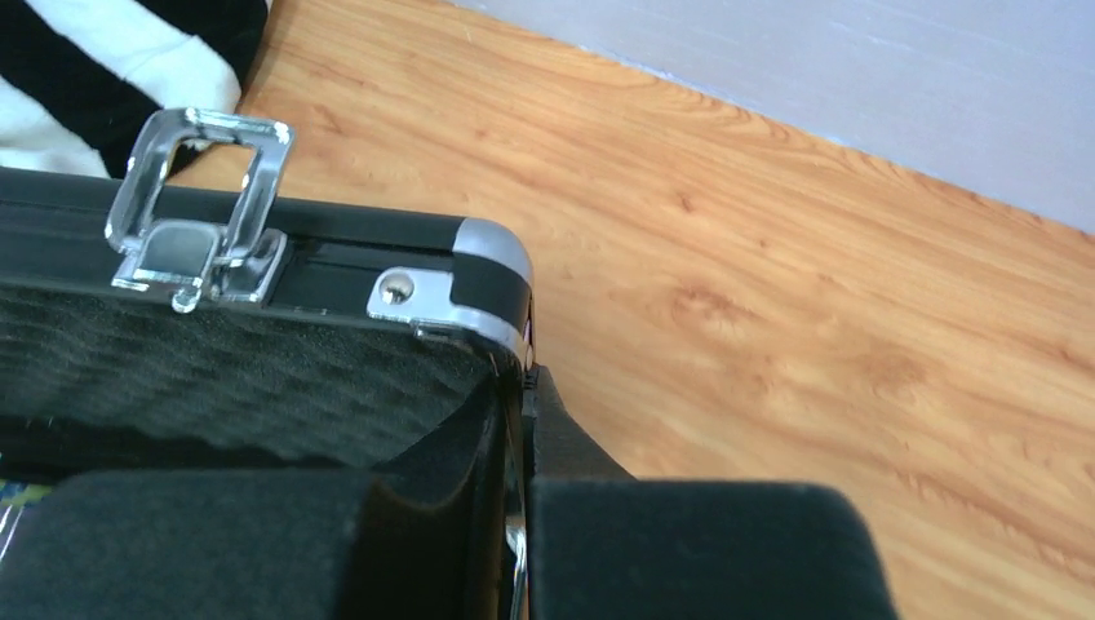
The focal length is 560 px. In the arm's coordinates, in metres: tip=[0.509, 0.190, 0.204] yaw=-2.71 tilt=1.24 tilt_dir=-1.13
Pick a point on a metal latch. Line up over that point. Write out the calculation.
Metal latch: at (191, 261)
Spot straight below the gripper: (520, 379)
Offset right in the picture ≈ -0.063 m
Offset up in the picture ≈ 0.012 m
Picture right, in the arm's axes = (cos(yaw), sin(yaw)) = (cos(-2.71), sin(-2.71)) = (-0.908, -0.418)
Picture up, in the arm's axes = (-sin(yaw), cos(yaw)) = (0.418, -0.908)
Move = offset right × picture right + offset up × picture up = -0.063 × (-0.908, -0.418) + 0.012 × (0.418, -0.908) = (0.062, 0.015) m
New position = tip + move = (0.509, 0.190) + (0.062, 0.015) = (0.571, 0.205) m
Distance to move = √(0.062² + 0.015²) = 0.064 m
Lined up before the move (within 0.02 m)? 0.064 ≥ 0.02, so no
